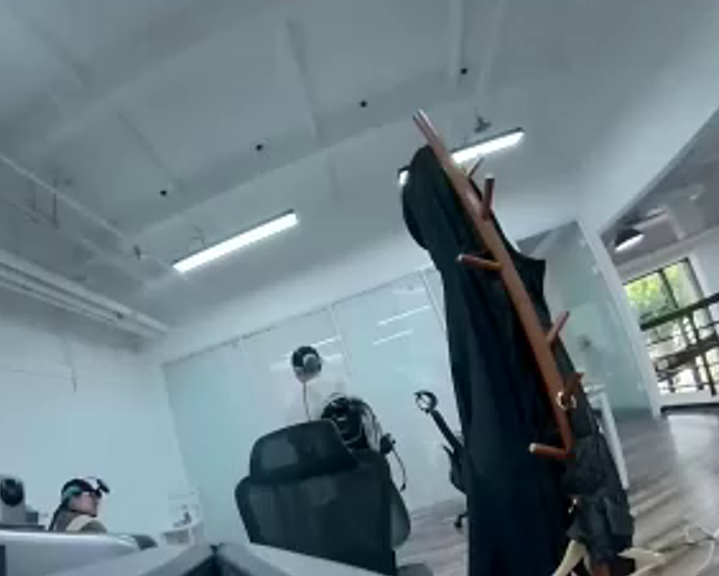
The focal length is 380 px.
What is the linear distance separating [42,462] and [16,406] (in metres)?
0.509

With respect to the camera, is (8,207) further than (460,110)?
No

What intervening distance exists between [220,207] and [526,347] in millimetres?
3833

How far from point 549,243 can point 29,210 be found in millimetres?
5281

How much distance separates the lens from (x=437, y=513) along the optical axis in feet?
11.965

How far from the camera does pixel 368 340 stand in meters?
4.311

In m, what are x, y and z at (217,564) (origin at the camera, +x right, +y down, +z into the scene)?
(-0.035, 0.077, 0.085)

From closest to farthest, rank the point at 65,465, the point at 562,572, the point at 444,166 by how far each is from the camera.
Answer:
the point at 562,572, the point at 444,166, the point at 65,465

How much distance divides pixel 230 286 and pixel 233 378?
1139 mm

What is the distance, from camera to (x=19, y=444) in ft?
6.381

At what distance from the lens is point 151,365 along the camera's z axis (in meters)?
4.227

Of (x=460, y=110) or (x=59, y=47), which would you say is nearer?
(x=59, y=47)

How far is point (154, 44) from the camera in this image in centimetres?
228.5

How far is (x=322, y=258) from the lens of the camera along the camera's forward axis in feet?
15.107

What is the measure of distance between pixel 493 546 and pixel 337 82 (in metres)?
3.607

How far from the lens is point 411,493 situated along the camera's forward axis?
3.756m

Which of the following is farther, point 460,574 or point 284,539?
point 460,574

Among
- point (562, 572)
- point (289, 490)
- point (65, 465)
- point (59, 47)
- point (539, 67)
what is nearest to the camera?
point (562, 572)

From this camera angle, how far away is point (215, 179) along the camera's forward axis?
147.74 inches

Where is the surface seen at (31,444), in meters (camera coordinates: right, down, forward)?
(-2.459, 1.158, 2.063)

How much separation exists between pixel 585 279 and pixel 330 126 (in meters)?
3.227

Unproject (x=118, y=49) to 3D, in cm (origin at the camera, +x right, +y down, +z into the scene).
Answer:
(-148.6, -173.1, 215.9)

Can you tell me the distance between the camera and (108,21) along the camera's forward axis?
1.960 meters
